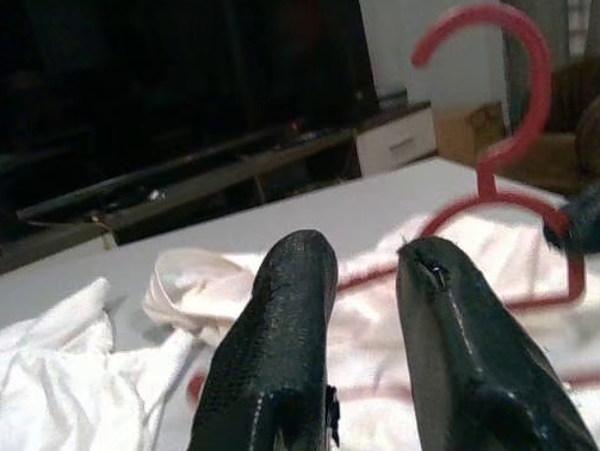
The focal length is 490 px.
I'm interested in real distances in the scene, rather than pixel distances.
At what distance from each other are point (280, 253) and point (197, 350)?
330 mm

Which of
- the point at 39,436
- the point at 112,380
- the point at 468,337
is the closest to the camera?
the point at 468,337

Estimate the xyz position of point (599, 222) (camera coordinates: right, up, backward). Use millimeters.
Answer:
(137, 1, -215)

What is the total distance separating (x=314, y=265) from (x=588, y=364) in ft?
0.728

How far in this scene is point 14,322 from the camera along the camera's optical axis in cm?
57.1

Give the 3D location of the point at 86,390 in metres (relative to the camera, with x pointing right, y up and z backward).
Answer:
(-0.149, -0.116, -0.350)

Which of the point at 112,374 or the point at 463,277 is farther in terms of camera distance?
the point at 112,374

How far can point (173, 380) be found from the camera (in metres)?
0.356

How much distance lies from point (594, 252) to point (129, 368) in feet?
1.061

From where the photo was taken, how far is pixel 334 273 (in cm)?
9.4

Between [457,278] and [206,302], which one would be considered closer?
[457,278]

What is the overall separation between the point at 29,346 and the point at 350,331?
1.011 ft

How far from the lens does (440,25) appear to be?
0.681 ft

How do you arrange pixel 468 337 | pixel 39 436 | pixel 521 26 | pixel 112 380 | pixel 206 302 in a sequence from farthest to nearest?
pixel 206 302 → pixel 112 380 → pixel 39 436 → pixel 521 26 → pixel 468 337

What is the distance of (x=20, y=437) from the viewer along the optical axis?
0.295 meters

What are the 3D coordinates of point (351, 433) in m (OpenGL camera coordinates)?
(0.028, -0.113, -0.263)

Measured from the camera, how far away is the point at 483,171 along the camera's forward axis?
23.1 centimetres

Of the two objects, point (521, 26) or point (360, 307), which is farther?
point (360, 307)

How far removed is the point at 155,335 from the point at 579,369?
13.39 inches

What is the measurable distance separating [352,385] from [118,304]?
334 mm

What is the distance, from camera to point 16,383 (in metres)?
0.365

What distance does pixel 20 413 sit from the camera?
0.324 metres

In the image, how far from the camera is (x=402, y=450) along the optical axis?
0.792 feet
